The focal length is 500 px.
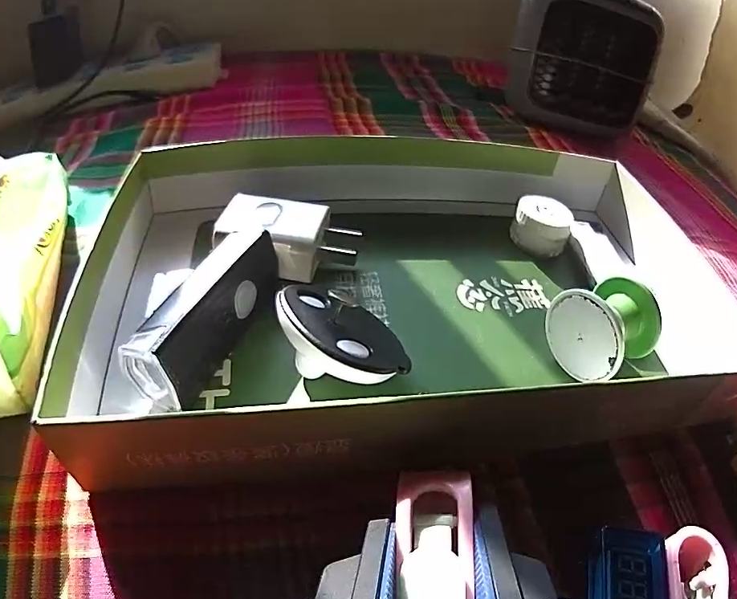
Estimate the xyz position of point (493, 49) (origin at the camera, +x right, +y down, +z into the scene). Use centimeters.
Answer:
(13.1, -29.2, 50.4)

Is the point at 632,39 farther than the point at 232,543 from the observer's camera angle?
Yes

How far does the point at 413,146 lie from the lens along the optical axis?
22.6 cm

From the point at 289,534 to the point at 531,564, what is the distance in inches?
2.64

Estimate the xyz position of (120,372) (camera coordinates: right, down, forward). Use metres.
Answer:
(-0.086, 0.021, 0.153)

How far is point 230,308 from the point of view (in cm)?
15.4

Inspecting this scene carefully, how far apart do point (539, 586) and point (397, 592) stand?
3.0 centimetres

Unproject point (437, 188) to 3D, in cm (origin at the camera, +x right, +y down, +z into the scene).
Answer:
(3.3, -5.6, 24.1)

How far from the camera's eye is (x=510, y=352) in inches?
6.86

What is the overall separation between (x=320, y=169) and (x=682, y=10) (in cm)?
55.9

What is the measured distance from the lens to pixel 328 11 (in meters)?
0.456

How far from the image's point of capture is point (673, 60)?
489 mm

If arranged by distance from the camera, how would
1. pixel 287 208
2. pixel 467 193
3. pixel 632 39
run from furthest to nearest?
pixel 632 39 → pixel 467 193 → pixel 287 208

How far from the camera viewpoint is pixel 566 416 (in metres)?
0.129

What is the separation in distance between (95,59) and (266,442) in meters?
0.459

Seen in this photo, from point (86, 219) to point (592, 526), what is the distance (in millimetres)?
261

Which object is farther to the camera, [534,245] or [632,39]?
[632,39]

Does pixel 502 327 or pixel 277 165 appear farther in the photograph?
pixel 277 165

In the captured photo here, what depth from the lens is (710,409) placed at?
147mm

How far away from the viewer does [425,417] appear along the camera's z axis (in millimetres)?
118

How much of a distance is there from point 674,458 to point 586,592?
0.217 ft

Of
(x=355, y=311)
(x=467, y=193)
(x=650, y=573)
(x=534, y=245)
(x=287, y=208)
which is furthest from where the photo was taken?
(x=467, y=193)

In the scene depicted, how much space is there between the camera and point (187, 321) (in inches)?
5.40
